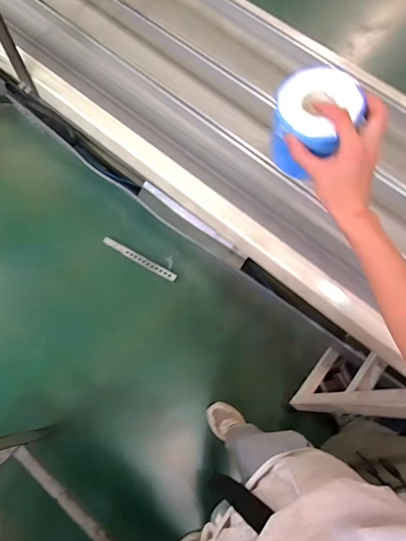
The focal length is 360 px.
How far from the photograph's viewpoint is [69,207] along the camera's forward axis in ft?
5.770

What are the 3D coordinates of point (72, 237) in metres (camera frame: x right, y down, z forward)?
(-0.631, -0.162, 1.762)

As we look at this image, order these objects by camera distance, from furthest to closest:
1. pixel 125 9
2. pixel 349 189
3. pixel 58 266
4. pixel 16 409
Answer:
pixel 58 266 → pixel 16 409 → pixel 125 9 → pixel 349 189

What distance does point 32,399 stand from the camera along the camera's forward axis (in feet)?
5.134

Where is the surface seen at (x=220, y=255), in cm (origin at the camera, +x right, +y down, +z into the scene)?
(7.6, -6.6, 156.5)

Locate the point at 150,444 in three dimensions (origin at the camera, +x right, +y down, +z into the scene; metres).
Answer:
(-0.243, 0.805, 1.681)

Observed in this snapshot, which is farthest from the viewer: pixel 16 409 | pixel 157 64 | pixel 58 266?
pixel 58 266

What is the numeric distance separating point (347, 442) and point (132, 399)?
0.951 meters

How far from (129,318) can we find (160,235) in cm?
43.8

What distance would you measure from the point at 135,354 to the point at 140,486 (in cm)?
57.4

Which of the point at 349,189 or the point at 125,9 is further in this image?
the point at 125,9

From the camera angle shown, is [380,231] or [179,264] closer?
[380,231]

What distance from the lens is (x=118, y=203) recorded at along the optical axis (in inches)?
67.74

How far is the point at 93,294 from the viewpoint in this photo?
1.768 metres

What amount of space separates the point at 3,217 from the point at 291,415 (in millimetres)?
1668

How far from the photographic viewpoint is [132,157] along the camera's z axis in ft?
2.575

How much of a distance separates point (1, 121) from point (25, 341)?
1.193 metres

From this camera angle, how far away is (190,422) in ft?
5.638

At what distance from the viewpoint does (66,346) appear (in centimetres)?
169.9

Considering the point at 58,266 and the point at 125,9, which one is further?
the point at 58,266

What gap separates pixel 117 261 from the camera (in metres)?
1.764

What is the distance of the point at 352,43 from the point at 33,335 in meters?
2.474

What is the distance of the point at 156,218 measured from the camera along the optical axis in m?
1.666
